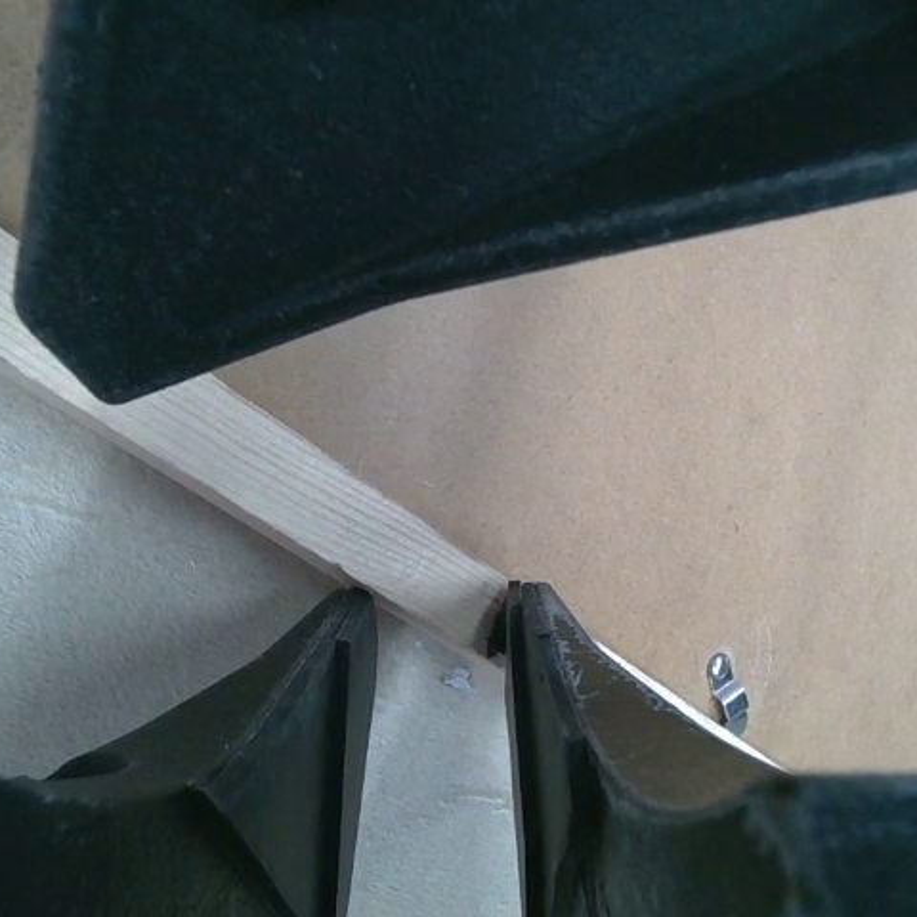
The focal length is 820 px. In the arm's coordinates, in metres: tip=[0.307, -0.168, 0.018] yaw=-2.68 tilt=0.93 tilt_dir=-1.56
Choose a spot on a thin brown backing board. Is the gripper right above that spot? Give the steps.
Thin brown backing board: pixel (696, 425)
Spot straight below the gripper: (443, 605)
Gap right in the picture ~ 0.071 m
Gap up in the picture ~ 0.034 m
Picture right, in the arm's axes = (cos(yaw), sin(yaw)) = (cos(-2.68), sin(-2.68)) = (-0.895, -0.445)
Picture up, in the arm's axes = (-sin(yaw), cos(yaw)) = (0.445, -0.895)
Move = gap right * picture right + gap up * picture up = 0.071 * (-0.895, -0.445) + 0.034 * (0.445, -0.895) = (-0.048, -0.062) m
Target = tip + move = (0.307, -0.168) + (-0.048, -0.062) = (0.259, -0.230) m
Length of the move = sqrt((-0.048)**2 + (-0.062)**2) = 0.078 m
Lined up (within 0.02 m)? 0.078 >= 0.02, so no
